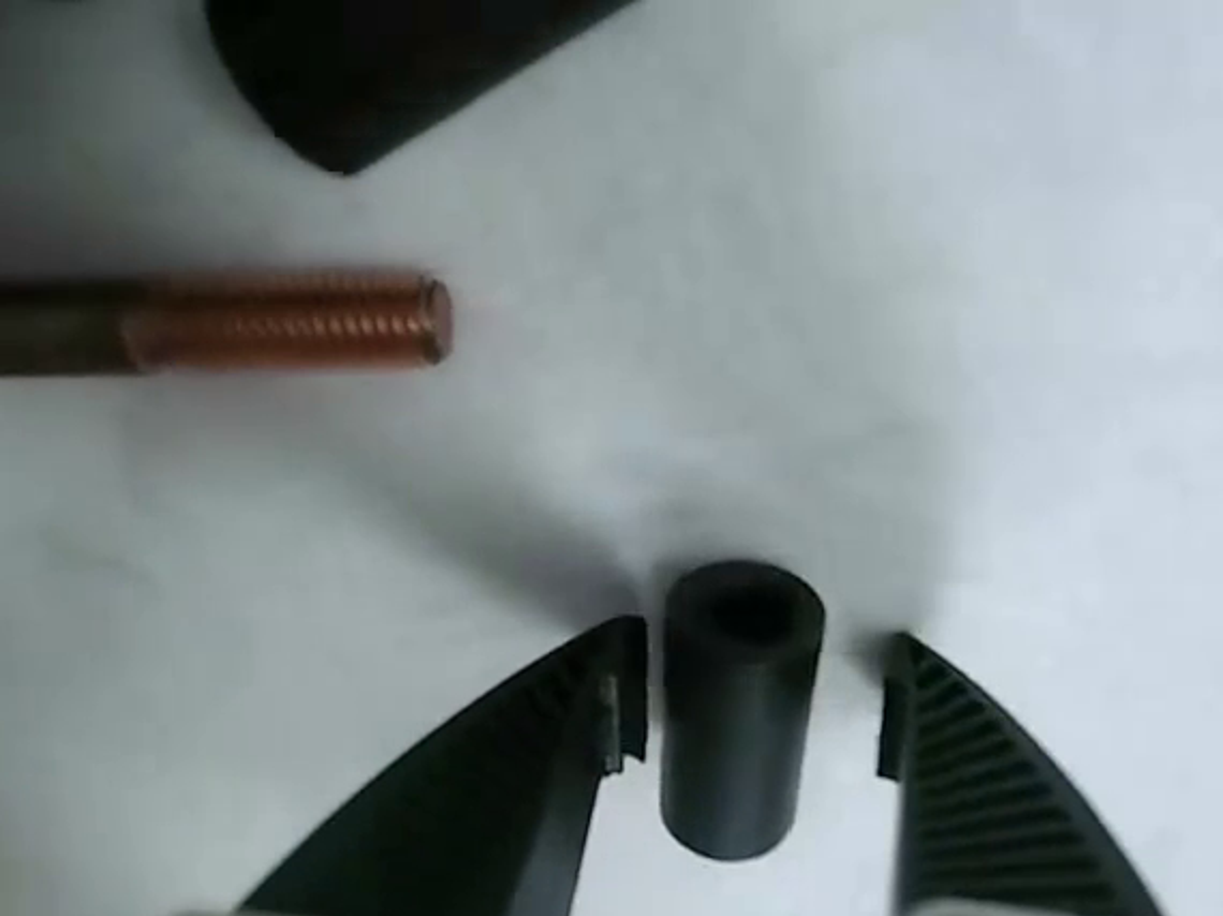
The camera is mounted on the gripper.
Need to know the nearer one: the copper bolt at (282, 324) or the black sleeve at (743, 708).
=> The copper bolt.
